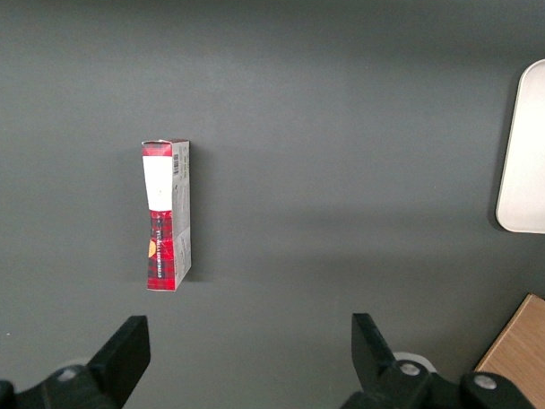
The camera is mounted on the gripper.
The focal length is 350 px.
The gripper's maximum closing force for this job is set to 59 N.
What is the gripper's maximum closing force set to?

The maximum closing force is set to 59 N.

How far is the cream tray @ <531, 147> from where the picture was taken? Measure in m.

Roughly 0.518 meters.

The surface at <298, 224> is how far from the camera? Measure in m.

Somewhere near 0.542 meters.

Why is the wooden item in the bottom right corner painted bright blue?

It isn't blue; it's brown.

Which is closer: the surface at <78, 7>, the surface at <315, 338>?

the surface at <78, 7>

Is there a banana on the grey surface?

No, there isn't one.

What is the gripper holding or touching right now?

The gripper isn't holding or touching anything.

